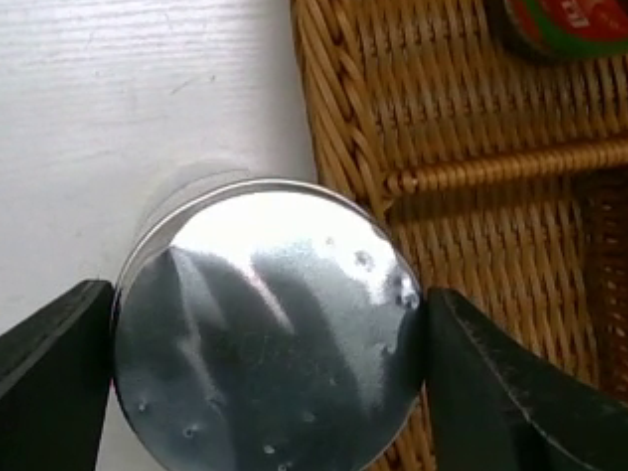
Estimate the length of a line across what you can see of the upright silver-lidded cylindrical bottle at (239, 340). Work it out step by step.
Real size ≈ 5.4 cm
Endpoints: (114, 340), (422, 340)
Size in pixels = 422 - 114 = 308 px
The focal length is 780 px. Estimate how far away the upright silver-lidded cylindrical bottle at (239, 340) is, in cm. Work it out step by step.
Distance from the camera = focal length * real size / size in pixels = 780 * 5.4 / 308 = 13.7 cm
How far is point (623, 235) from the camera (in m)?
0.268
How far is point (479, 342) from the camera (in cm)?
11.2
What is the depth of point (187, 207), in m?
0.143
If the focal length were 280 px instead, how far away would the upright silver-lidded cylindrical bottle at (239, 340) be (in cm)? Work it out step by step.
Distance from the camera = focal length * real size / size in pixels = 280 * 5.4 / 308 = 4.9 cm
